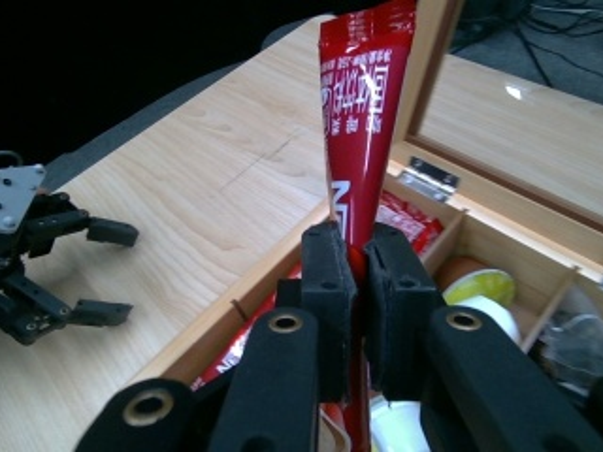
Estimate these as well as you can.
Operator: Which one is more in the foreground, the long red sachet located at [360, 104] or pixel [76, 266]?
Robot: long red sachet located at [360, 104]
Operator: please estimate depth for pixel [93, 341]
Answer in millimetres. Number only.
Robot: 331
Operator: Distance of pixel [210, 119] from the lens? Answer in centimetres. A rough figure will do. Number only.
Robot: 48
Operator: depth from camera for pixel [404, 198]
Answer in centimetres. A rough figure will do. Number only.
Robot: 29
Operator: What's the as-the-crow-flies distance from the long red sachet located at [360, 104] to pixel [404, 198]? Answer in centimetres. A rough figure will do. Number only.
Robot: 21
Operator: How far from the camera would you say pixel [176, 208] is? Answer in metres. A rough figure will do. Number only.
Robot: 0.40
